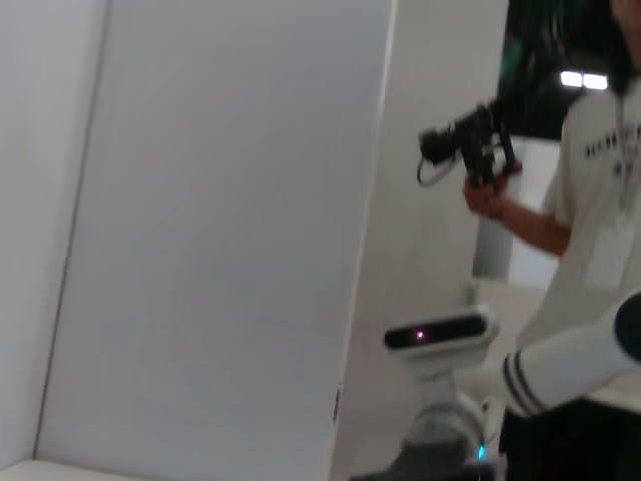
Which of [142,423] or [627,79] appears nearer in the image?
[142,423]

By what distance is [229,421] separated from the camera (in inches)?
31.71

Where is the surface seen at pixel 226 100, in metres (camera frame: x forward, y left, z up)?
(0.809, 0.115, 0.188)

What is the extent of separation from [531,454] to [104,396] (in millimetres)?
637

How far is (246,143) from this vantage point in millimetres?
808

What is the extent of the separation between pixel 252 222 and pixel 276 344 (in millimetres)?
163

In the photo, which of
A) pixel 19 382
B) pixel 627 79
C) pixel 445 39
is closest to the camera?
pixel 19 382

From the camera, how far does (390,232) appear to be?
190.8 cm

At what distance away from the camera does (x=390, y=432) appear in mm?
1864

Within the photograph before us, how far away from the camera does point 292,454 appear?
80.4 cm

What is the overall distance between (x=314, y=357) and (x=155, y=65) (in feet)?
1.442

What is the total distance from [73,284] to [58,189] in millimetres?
129

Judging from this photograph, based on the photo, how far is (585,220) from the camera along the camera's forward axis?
1.014m

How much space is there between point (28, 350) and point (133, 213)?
0.693 ft

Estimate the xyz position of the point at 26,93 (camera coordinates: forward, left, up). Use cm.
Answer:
(66.7, 31.1, 16.2)

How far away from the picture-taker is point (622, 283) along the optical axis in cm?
90.5

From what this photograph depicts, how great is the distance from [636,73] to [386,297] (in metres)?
1.052

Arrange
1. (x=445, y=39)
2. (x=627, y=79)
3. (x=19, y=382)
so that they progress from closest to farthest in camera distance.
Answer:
(x=19, y=382) → (x=627, y=79) → (x=445, y=39)

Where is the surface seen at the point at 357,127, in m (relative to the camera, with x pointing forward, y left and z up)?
(0.806, -0.057, 0.152)

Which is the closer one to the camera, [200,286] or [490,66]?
[200,286]

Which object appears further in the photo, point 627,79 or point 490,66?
point 490,66

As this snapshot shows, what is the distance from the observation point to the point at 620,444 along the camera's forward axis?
2.847 ft

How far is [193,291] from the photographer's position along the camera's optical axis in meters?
0.807
